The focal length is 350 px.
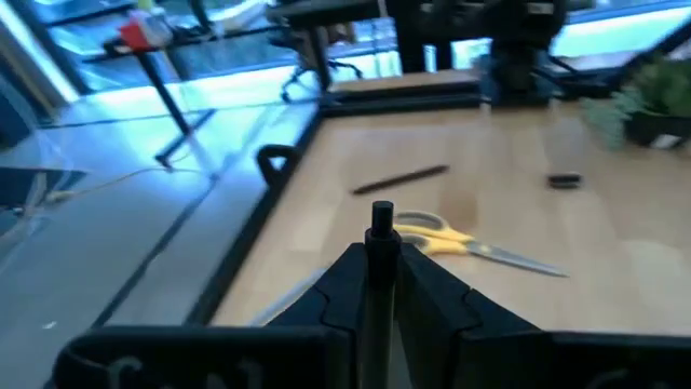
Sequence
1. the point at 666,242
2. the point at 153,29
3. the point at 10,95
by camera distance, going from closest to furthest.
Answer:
the point at 666,242 < the point at 153,29 < the point at 10,95

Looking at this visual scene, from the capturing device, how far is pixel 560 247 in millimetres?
373

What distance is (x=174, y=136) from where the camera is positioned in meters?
2.923

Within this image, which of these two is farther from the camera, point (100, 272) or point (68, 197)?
point (68, 197)

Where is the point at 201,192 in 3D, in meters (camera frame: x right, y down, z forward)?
(-0.928, -0.038, 2.194)

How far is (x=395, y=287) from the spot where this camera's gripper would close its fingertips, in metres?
0.011

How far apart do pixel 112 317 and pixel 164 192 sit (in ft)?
3.064

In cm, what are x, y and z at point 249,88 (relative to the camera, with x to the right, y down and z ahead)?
(-93.9, -105.2, 331.2)

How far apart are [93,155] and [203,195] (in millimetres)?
1585

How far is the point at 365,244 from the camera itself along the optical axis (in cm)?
10.5

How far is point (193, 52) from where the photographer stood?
3504mm

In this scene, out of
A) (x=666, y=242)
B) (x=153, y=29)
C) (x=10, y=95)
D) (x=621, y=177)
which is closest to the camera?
(x=666, y=242)

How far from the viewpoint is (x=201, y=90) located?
355.8 centimetres

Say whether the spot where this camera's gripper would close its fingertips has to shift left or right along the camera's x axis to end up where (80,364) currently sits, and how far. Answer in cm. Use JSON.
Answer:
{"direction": "left", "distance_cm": 3.8}

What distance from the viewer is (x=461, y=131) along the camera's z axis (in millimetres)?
577

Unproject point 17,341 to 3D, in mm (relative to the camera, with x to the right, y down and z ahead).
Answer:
(-1518, 656, 1591)

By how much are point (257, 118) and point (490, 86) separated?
2475 millimetres

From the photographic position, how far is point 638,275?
0.332 metres

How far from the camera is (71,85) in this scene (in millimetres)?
3944

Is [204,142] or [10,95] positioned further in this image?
[10,95]

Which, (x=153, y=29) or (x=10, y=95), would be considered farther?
(x=10, y=95)

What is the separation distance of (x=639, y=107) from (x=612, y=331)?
0.287 m

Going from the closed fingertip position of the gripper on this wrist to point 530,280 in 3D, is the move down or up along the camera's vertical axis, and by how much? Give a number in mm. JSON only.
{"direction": "down", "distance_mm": 64}

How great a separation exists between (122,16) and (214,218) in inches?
111.60

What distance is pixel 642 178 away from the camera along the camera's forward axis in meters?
0.419

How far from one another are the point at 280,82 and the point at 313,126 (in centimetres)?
277.7

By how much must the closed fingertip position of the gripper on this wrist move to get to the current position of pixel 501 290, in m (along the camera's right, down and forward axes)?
(0.144, 0.073, 0.242)
